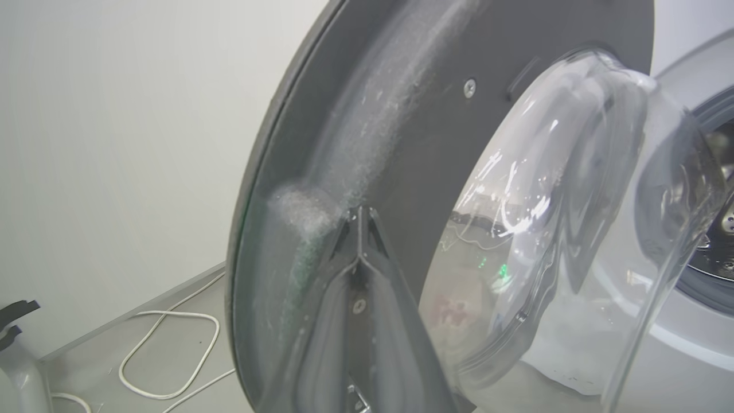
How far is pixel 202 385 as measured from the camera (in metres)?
0.614

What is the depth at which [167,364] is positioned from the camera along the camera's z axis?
663mm

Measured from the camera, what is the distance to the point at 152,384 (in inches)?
24.40

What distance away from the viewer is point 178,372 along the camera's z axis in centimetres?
64.4

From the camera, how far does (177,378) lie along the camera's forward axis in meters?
0.629

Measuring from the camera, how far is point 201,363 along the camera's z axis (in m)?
0.660

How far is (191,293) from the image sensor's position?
85.5cm

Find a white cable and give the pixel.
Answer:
(172, 344)

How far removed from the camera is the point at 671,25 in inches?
11.96
